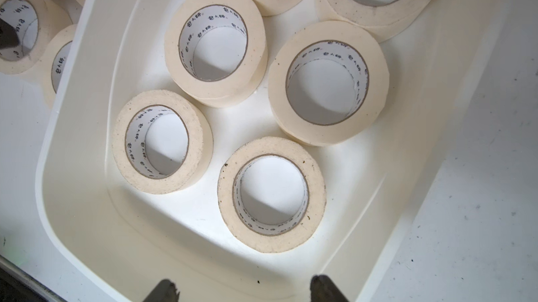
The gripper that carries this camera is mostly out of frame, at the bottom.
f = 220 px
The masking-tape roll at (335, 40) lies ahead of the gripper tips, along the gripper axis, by 19 cm.
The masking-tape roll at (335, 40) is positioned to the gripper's right.
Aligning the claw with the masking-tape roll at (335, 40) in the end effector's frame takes 9 cm right and 9 cm up.
